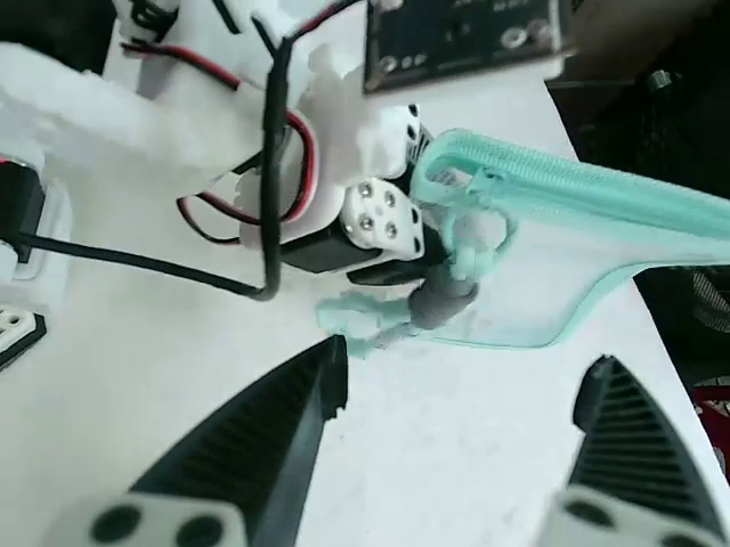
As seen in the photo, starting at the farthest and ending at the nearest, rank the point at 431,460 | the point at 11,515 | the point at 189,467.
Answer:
the point at 431,460, the point at 11,515, the point at 189,467

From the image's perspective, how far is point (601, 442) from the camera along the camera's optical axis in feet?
0.311

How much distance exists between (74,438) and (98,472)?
23 mm

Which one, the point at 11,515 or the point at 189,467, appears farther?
the point at 11,515

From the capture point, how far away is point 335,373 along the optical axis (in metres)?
0.125

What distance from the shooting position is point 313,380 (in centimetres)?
11.5

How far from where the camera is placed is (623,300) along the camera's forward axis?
1.602ft

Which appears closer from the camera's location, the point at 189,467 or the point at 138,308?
the point at 189,467

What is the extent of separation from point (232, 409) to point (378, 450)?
269 millimetres

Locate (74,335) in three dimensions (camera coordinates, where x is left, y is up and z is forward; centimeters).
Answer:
(17.5, -3.6, 30.0)

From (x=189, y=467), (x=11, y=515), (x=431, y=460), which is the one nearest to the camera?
(x=189, y=467)

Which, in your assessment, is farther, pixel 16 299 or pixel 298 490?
pixel 16 299

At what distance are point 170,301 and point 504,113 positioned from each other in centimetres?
34.2

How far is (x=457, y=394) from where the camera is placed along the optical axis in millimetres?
389

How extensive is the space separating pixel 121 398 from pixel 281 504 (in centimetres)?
25.3

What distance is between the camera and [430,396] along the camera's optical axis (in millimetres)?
379

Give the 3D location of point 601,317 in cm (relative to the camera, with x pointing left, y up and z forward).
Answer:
(-20.7, -4.0, 47.1)

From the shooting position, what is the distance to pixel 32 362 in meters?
0.288

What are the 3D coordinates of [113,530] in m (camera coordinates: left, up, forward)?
(0.035, -0.034, 0.069)

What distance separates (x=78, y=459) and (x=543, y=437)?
32.5 centimetres

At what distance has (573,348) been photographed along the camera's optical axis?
448 millimetres

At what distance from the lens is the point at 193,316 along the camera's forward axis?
12.93 inches

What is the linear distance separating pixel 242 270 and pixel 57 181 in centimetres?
12.1
